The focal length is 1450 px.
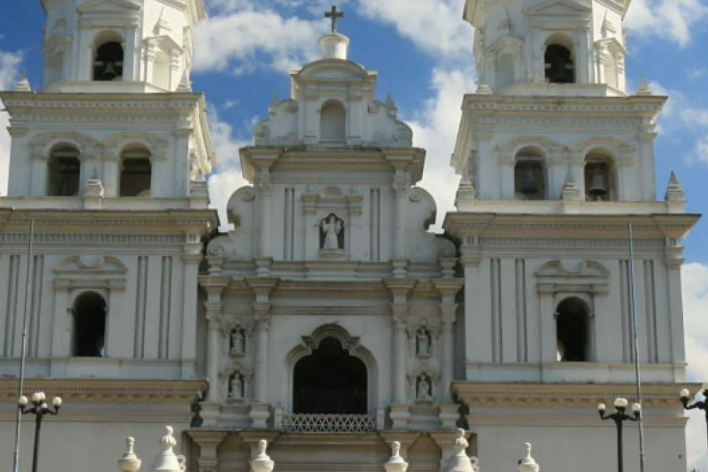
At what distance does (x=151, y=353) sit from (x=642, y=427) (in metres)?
11.2

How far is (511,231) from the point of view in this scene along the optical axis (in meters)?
34.3

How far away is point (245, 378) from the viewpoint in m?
33.9

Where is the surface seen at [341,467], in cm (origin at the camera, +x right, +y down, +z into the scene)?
(-29, 530, 3292)

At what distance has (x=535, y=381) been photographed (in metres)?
32.9

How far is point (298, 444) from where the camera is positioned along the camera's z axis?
32952 millimetres

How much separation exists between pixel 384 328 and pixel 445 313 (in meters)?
1.51

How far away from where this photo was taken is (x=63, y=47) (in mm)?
36352

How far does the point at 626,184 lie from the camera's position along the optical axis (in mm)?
35360

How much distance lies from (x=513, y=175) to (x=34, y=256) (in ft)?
38.7

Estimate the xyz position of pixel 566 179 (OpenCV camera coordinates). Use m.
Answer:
(5.20, -1.37, 35.47)

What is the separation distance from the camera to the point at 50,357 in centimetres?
3322

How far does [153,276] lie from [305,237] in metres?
3.77

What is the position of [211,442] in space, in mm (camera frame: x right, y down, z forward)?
(-3225, 4684, 32589)

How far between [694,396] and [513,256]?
5.25 m

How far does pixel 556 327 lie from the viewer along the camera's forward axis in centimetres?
3514

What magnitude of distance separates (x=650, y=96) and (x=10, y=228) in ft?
52.0

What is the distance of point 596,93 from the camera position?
35936 millimetres
